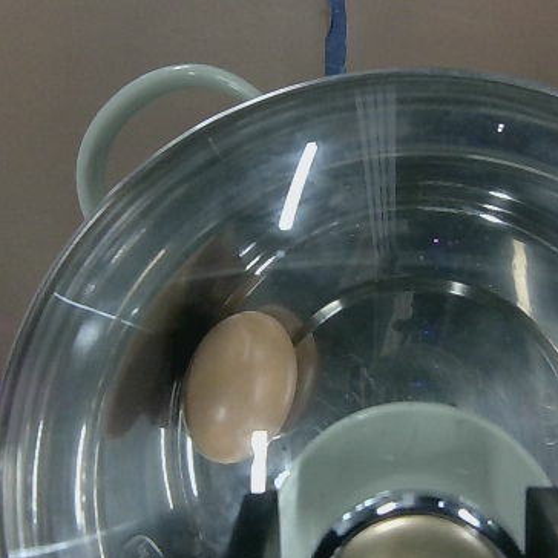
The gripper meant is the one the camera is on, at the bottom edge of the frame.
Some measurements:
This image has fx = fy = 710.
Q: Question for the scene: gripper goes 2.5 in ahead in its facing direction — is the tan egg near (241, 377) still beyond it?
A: Yes
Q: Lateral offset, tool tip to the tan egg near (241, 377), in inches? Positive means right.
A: -2.0
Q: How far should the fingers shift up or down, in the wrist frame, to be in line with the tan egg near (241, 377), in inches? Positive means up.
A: 0.4
